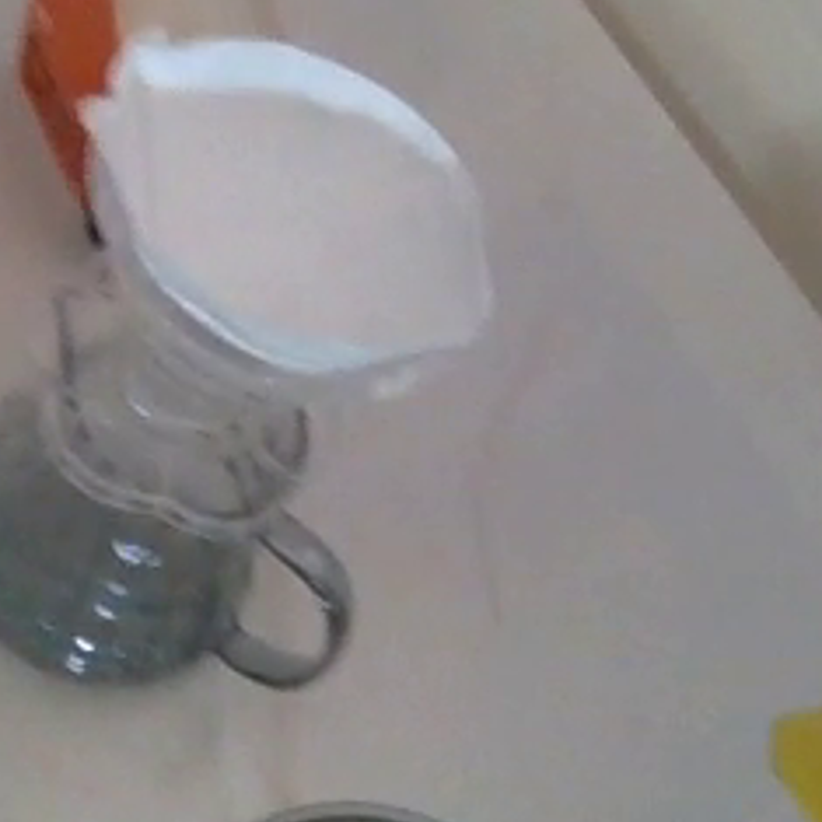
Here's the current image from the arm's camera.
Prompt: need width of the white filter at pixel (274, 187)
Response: About 10.5 cm.

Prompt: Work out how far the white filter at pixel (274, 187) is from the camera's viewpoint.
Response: About 33.3 cm.

